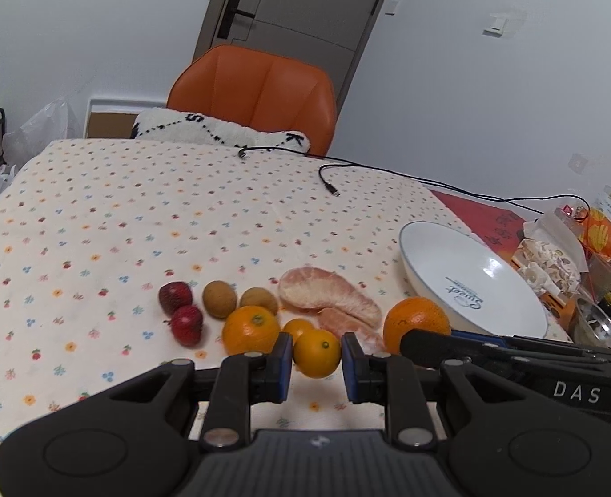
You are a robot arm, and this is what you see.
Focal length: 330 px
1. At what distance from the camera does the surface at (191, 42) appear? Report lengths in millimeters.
1286 mm
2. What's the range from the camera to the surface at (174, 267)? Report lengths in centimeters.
25.1 cm
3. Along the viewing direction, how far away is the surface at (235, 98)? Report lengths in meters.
0.854 m
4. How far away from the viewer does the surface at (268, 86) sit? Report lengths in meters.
0.862 m
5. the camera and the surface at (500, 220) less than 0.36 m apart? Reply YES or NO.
NO
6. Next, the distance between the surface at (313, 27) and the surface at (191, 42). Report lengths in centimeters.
61.4 cm
